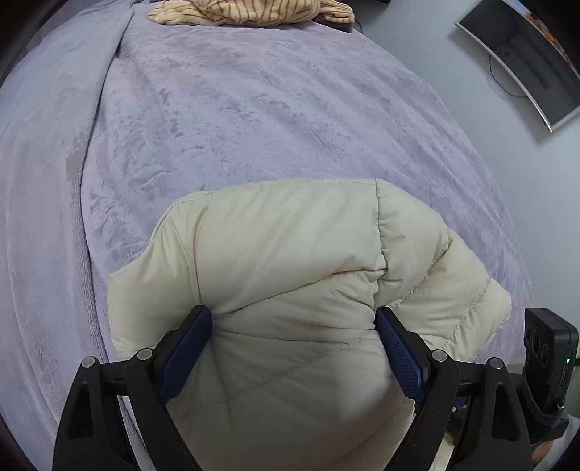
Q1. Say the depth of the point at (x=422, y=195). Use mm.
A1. 238 millimeters

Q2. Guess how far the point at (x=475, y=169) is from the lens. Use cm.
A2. 30.5 centimeters

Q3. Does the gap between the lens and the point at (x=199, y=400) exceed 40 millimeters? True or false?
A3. true

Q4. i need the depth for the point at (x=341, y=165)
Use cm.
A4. 20.7 centimeters

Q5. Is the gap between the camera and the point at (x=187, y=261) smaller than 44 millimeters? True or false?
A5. false

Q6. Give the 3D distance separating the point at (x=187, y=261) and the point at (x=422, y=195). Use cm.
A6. 26.4 centimeters

